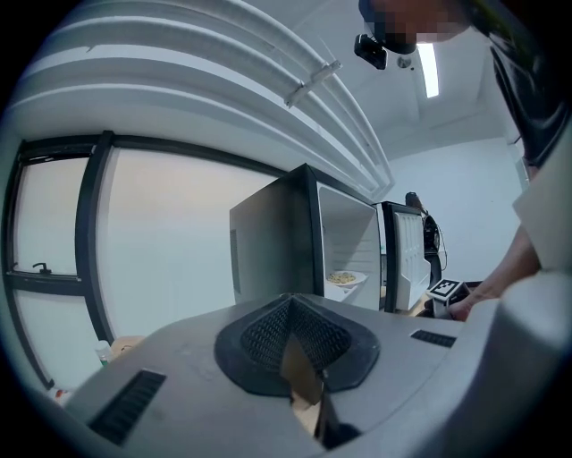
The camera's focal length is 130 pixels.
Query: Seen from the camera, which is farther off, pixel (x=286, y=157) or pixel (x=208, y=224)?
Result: It's pixel (x=286, y=157).
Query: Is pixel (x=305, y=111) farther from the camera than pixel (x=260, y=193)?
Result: yes
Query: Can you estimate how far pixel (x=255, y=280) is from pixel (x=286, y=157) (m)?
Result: Roughly 1.042 m.
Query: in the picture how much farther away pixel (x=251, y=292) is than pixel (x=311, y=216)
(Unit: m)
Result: The gap is 0.130 m.
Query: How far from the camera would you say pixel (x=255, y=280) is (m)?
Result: Close to 0.294 m.
